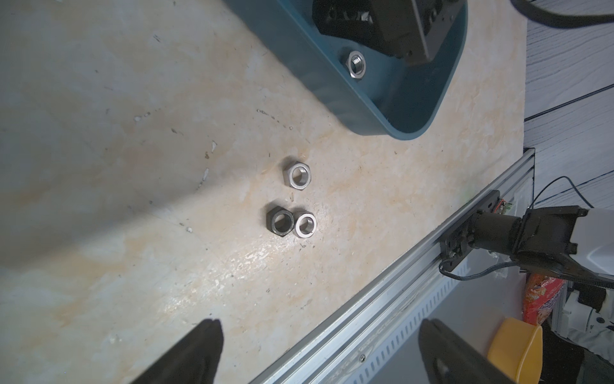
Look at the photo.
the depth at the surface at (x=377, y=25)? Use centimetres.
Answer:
about 12.2cm
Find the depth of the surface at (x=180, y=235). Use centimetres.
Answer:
about 16.8cm
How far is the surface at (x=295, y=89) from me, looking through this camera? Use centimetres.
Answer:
about 19.8cm
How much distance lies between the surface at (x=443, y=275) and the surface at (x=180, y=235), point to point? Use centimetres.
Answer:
about 41.1cm
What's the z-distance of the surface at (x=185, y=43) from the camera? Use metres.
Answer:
about 0.153m
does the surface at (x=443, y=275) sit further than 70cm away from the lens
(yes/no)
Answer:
no
